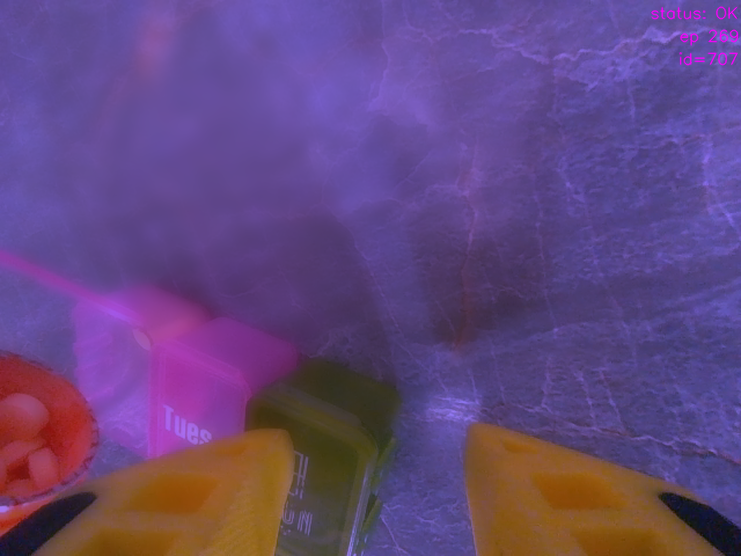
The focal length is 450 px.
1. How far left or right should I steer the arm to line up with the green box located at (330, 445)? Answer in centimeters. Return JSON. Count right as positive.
{"right_cm": -0.9}
